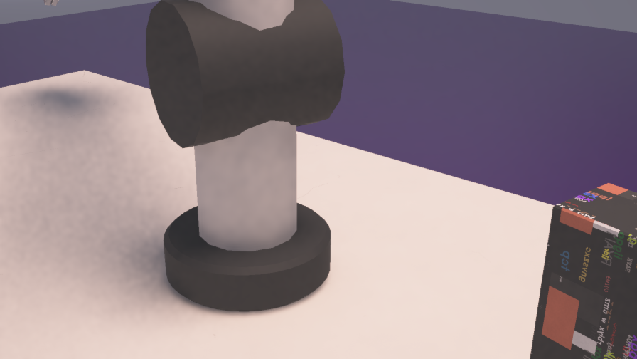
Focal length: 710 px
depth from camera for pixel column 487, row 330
About 0.473 meters.

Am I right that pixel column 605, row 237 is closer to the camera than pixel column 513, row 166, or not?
Yes.

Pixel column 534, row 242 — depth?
About 0.590 meters.

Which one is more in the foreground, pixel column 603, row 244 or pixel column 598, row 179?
Pixel column 603, row 244.

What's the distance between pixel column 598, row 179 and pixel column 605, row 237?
About 2.182 meters.

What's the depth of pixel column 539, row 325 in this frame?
About 0.302 meters.

